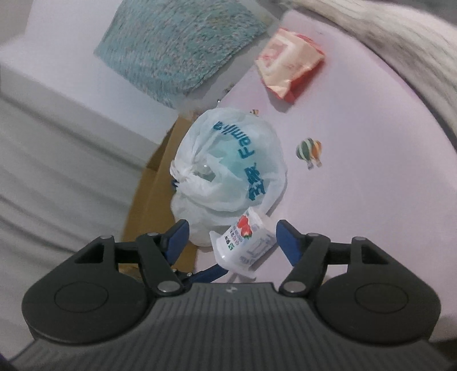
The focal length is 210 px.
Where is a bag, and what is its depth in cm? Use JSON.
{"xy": [228, 168], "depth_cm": 25.6}
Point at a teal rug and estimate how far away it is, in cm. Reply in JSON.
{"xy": [183, 43], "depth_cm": 158.3}
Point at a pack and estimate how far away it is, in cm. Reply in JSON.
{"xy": [246, 243], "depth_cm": 21.6}
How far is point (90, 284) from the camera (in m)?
0.049
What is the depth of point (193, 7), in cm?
134.4
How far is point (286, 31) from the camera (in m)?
0.346
